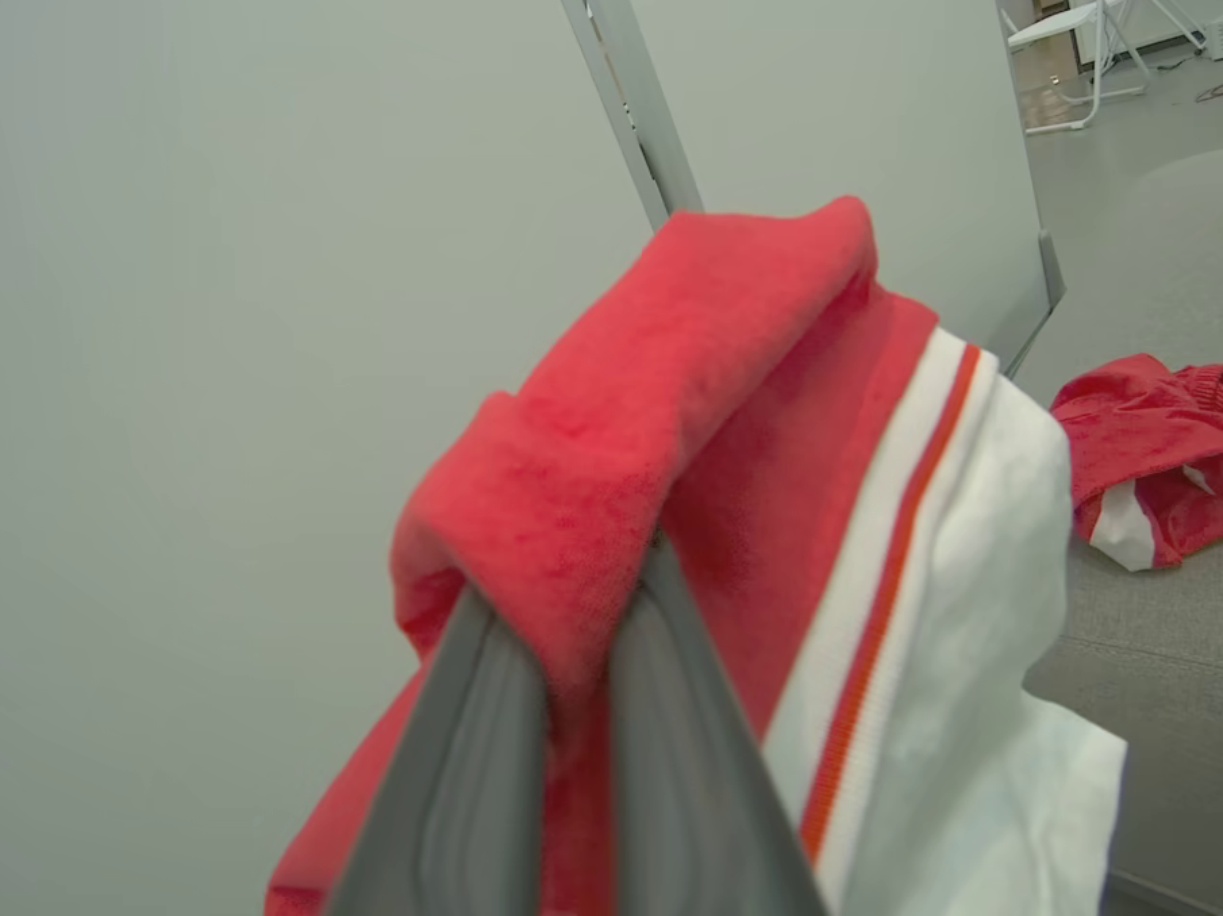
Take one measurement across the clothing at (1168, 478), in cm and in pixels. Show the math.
True size ≈ 14.6 cm
Opposite edges: (1145, 356), (1183, 555)
Apparent size = √((1183 - 1145)² + (555 - 356)²) = 203 px
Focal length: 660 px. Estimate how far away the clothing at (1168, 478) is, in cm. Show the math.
Distance = focal length · true size / apparent size = 660 · 14.6 / 203 = 47.5 cm
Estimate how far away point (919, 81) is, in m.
1.005
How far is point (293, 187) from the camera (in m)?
0.464
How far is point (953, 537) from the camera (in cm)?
12.2
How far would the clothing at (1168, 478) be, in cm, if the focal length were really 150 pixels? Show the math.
Distance = focal length · true size / apparent size = 150 · 14.6 / 203 = 10.8 cm
